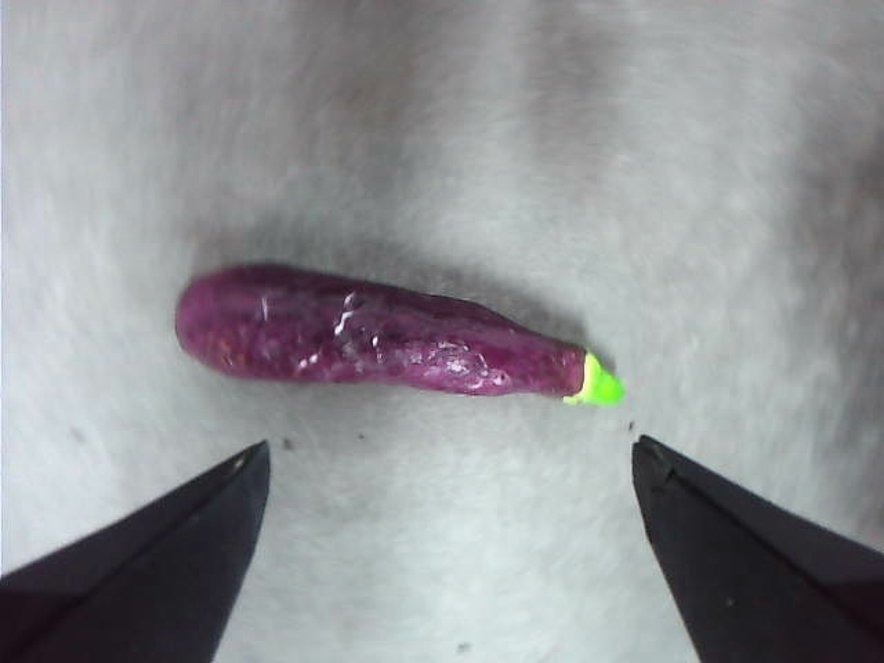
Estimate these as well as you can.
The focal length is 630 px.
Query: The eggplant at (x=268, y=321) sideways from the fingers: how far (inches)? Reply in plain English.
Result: Laterally, the eggplant at (x=268, y=321) lies away from the gripper tips by 2.3 inches to the left.
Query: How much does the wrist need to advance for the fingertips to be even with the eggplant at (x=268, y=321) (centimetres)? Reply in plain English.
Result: To be level with the eggplant at (x=268, y=321), the gripper must still advance 7.6 centimetres.
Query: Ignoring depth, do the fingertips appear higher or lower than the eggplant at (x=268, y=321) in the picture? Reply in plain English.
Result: The fingertips are lower in the picture.
